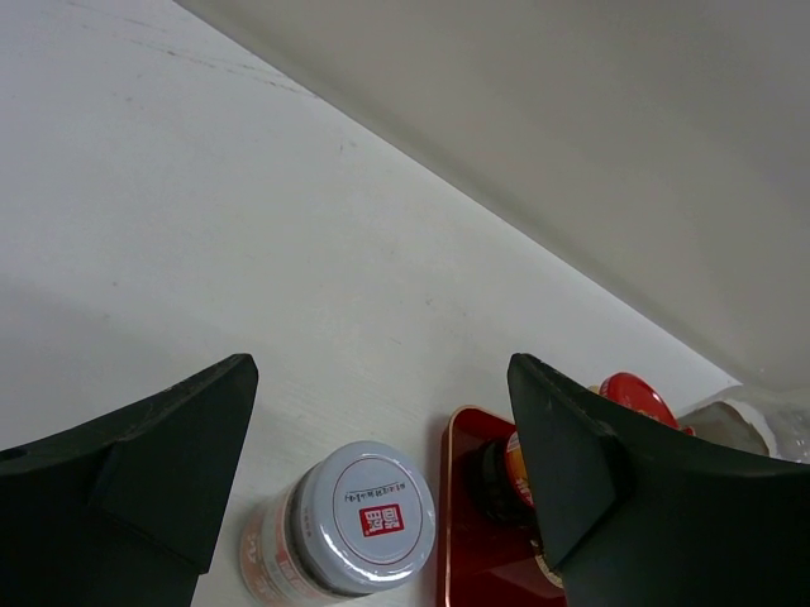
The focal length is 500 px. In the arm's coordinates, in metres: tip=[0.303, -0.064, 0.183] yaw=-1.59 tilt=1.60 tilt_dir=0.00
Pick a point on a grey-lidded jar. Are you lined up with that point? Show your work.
Grey-lidded jar: pixel (347, 534)
Spot straight below the gripper: (204, 523)
Error right in the image ≈ 0.034 m
Error up in the image ≈ -0.023 m
Image right, in the arm's axes = (cos(yaw), sin(yaw)) = (cos(-1.59), sin(-1.59)) = (-0.019, -1.000)
Image up, in the arm's axes = (-sin(yaw), cos(yaw)) = (1.000, -0.019)
Move = error right · image right + error up · image up = 0.034 · (-0.019, -1.000) + (-0.023) · (1.000, -0.019) = (-0.024, -0.034) m
Goal = tip + move = (0.303, -0.064) + (-0.024, -0.034) = (0.279, -0.098) m
Distance to move = √((-0.024)² + (-0.034)²) = 0.042 m
Lined up (within 0.02 m)? 0.042 ≥ 0.02, so no
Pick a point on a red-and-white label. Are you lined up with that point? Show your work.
Red-and-white label: pixel (381, 519)
Spot straight below the gripper: (204, 523)
Error right in the image ≈ 0.050 m
Error up in the image ≈ -0.015 m
Image right, in the arm's axes = (cos(yaw), sin(yaw)) = (cos(-1.59), sin(-1.59)) = (-0.019, -1.000)
Image up, in the arm's axes = (-sin(yaw), cos(yaw)) = (1.000, -0.019)
Move = error right · image right + error up · image up = 0.050 · (-0.019, -1.000) + (-0.015) · (1.000, -0.019) = (-0.016, -0.050) m
Goal = tip + move = (0.303, -0.064) + (-0.016, -0.050) = (0.287, -0.114) m
Distance to move = √((-0.016)² + (-0.050)²) = 0.052 m
Lined up (within 0.02 m)? 0.052 ≥ 0.02, so no
